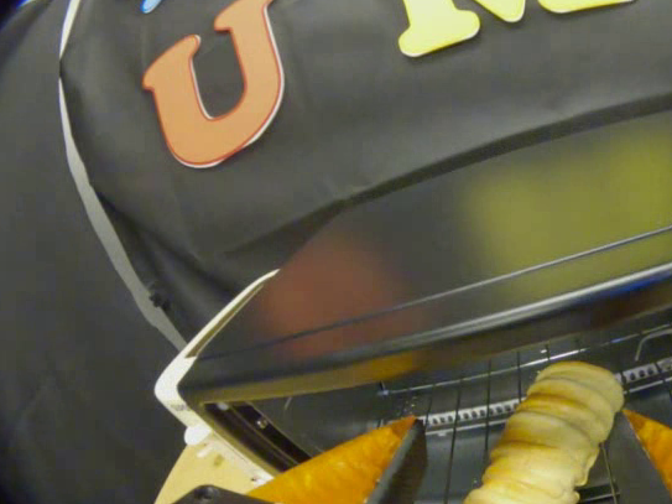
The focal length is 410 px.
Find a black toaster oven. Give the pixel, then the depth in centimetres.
(584,223), 11.2 cm
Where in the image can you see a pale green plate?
I can't see the pale green plate here.
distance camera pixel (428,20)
46.0 cm or so.
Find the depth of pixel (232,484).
Roughly 36.8 cm from the viewpoint.
